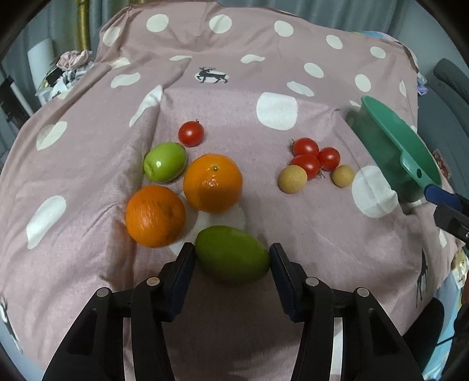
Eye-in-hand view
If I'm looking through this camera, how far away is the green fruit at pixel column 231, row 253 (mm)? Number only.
98

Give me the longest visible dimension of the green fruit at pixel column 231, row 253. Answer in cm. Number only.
4.8

